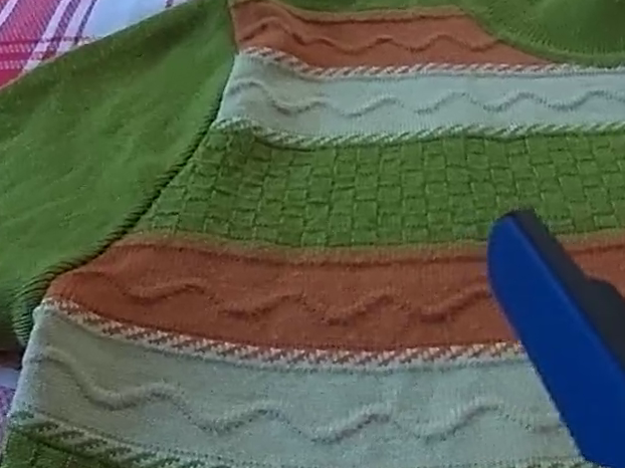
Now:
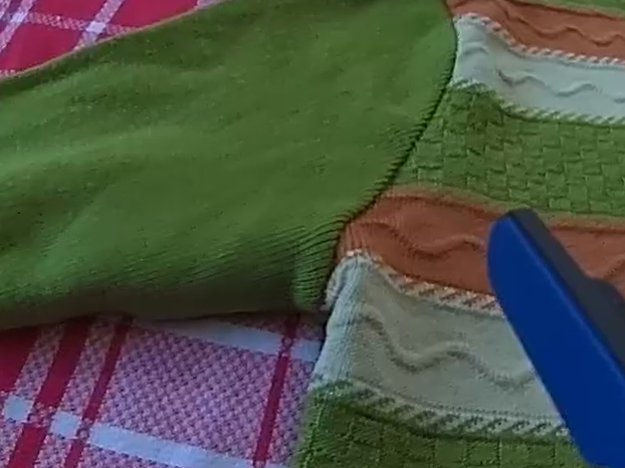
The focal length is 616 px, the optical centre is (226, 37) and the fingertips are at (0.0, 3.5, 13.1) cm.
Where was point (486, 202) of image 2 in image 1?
[222, 244]
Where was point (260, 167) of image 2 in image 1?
[17, 226]
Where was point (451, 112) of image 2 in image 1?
[204, 155]
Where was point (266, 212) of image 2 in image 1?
[1, 266]
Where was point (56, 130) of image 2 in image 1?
out of view
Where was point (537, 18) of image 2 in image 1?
[344, 35]
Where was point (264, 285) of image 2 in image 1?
out of view
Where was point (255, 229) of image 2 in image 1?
out of view
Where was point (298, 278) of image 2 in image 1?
[16, 322]
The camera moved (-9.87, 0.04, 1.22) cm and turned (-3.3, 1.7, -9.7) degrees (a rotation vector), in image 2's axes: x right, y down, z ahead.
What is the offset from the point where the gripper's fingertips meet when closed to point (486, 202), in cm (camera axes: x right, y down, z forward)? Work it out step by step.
Match in image 1: (222, 244)
Lens distortion: too large to triangulate
Depth ≈ 17.6 cm
Right of the camera ≈ 8.2 cm
Down from the camera ≈ 5.2 cm
Offset = (right, down, depth) − fingertips = (8.2, 5.2, 17.6) − (0.0, 3.5, 13.1) = (8.2, 1.7, 4.5) cm
Between the fingers? no
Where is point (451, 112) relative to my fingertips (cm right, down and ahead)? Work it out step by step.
Match in image 1: (204, 155)
Lens distortion: small
Without the rotation = (204, 155) rotated by (3.3, -1.7, 9.7) degrees = (170, 112)
Parallax in x = 170 − 451 = -281 px
Pixels from centre = 170 − 226 = -56 px
Depth = (focal length × move right − pixels from centre × move ahead) ÷ parallax = (616 × (-9.87) − (-56) × 1.22) ÷ (-281) = (-6079.92 − (-68.32)) ÷ (-281) = -6011.6 ÷ (-281) = 21.4 cm
Right of the camera ≈ 8.3 cm
Down from the camera ≈ 2.8 cm
Offset = (right, down, depth) − fingertips = (8.3, 2.8, 21.4) − (0.0, 3.5, 13.1) = (8.3, -0.7, 8.3) cm
Between the fingers? no
